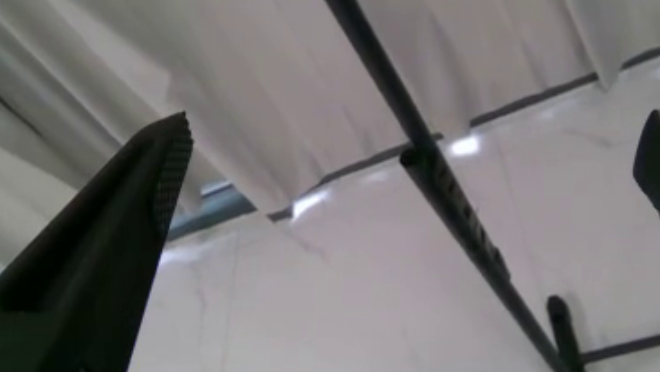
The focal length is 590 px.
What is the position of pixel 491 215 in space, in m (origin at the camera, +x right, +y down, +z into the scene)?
(0.376, 0.068, 1.349)

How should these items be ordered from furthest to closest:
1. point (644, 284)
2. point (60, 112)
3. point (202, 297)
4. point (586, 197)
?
point (202, 297) > point (60, 112) > point (586, 197) > point (644, 284)

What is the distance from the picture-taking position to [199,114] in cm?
139.4

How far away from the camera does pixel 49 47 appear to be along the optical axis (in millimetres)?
1280

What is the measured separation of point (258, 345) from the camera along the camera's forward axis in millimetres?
1474

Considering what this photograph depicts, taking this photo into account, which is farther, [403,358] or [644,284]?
[403,358]

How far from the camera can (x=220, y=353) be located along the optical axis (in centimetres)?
151.8

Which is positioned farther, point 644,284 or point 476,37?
point 476,37

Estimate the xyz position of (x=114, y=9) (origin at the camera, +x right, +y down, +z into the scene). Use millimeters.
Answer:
(-437, -360, 1204)

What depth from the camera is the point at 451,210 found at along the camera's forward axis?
0.59 meters

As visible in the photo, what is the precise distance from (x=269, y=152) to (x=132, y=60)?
426 mm

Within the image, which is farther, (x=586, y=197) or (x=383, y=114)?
(x=383, y=114)

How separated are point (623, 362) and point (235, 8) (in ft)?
3.42

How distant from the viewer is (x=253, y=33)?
133.7 centimetres

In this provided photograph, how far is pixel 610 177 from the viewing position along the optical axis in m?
1.25

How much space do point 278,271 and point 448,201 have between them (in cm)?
104.3

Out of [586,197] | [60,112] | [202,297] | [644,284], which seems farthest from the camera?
[202,297]

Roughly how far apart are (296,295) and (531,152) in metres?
0.68

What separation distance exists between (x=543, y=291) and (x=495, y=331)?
0.13 meters

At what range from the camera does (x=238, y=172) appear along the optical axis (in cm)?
153.0

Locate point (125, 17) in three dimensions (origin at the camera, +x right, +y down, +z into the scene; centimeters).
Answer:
(-42.2, -35.1, 122.2)

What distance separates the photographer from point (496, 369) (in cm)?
114.5

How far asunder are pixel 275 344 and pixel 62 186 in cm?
66.4
